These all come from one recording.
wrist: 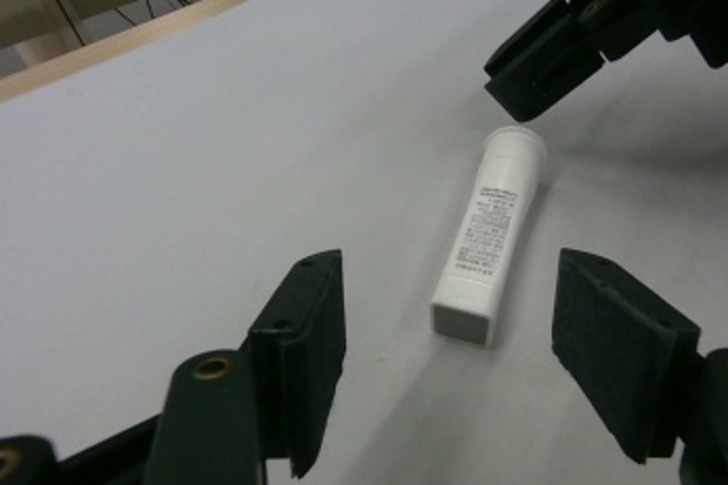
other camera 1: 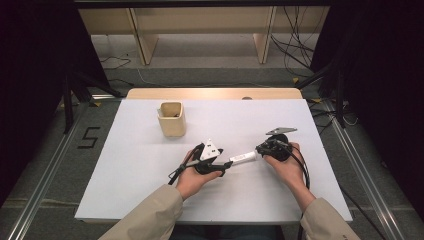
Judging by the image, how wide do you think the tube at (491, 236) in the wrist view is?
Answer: 2.0 centimeters
